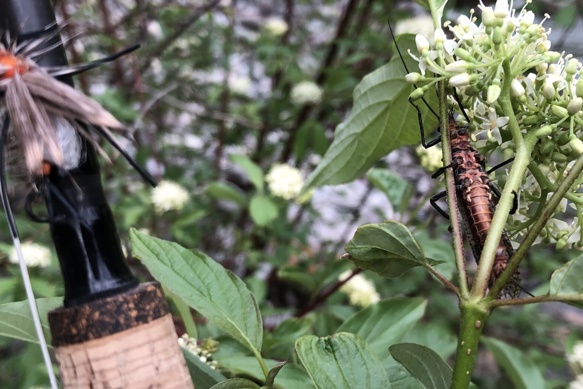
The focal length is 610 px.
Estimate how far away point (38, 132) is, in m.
0.090
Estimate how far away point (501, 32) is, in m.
0.117
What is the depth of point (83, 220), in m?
0.094
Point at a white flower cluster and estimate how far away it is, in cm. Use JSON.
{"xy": [535, 112], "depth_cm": 12.1}
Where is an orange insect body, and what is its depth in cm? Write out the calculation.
Location: (478, 204)
Edges: (452, 124), (509, 296)
Size in the image = √((509 − 452)² + (296 − 124)²) = 181 px
Actual size ≈ 4.2 cm
Depth = focal length × actual size / size in the image = 610 × 4.2 / 181 = 14.2 cm
